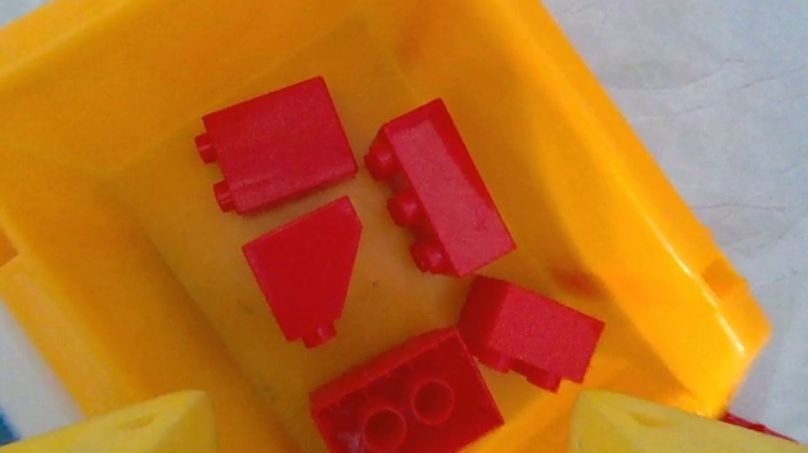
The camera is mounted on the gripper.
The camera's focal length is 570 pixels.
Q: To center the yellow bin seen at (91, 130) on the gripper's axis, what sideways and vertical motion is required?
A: Left 0.074 m and up 0.027 m
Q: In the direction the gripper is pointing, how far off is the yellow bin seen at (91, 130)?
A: 0.067 m
